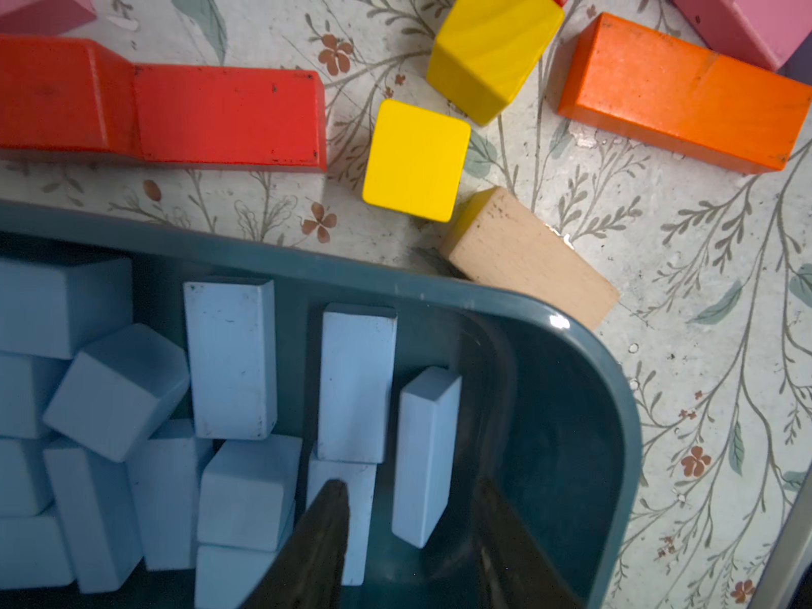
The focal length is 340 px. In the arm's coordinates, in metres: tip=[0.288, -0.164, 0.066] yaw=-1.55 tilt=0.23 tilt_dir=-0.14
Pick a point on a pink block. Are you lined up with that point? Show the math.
Pink block: pixel (755, 30)
Going straight down, the gripper lands at: (416, 438)
Gap right in the image ≈ 0.120 m
Gap up in the image ≈ 0.129 m
Image right, in the arm's axes = (cos(yaw), sin(yaw)) = (cos(-1.55), sin(-1.55)) = (0.021, -1.000)
Image up, in the arm's axes = (-sin(yaw), cos(yaw)) = (1.000, 0.021)
Move = gap right · image right + gap up · image up = 0.120 · (0.021, -1.000) + 0.129 · (1.000, 0.021) = (0.132, -0.117) m
Target = tip + move = (0.288, -0.164) + (0.132, -0.117) = (0.420, -0.281) m
Distance to move = √(0.132² + (-0.117)²) = 0.176 m
Lined up (within 0.02 m)? 0.176 ≥ 0.02, so no
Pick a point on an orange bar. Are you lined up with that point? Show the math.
Orange bar: pixel (650, 87)
Going straight down, the gripper lands at: (416, 438)
Gap right in the image ≈ 0.084 m
Gap up in the image ≈ 0.111 m
Image right, in the arm's axes = (cos(yaw), sin(yaw)) = (cos(-1.55), sin(-1.55)) = (0.021, -1.000)
Image up, in the arm's axes = (-sin(yaw), cos(yaw)) = (1.000, 0.021)
Move = gap right · image right + gap up · image up = 0.084 · (0.021, -1.000) + 0.111 · (1.000, 0.021) = (0.113, -0.082) m
Target = tip + move = (0.288, -0.164) + (0.113, -0.082) = (0.401, -0.246) m
Distance to move = √(0.113² + (-0.082)²) = 0.140 m
Lined up (within 0.02 m)? 0.140 ≥ 0.02, so no
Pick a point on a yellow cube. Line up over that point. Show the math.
Yellow cube: pixel (420, 140)
Going straight down, the gripper lands at: (416, 438)
Gap right in the image ≈ 0.002 m
Gap up in the image ≈ 0.091 m
Image right, in the arm's axes = (cos(yaw), sin(yaw)) = (cos(-1.55), sin(-1.55)) = (0.021, -1.000)
Image up, in the arm's axes = (-sin(yaw), cos(yaw)) = (1.000, 0.021)
Move = gap right · image right + gap up · image up = 0.002 · (0.021, -1.000) + 0.091 · (1.000, 0.021) = (0.091, 0.000) m
Target = tip + move = (0.288, -0.164) + (0.091, 0.000) = (0.379, -0.164) m
Distance to move = √(0.091² + 0.000²) = 0.091 m
Lined up already (within 0.02 m)? 0.091 ≥ 0.02, so no
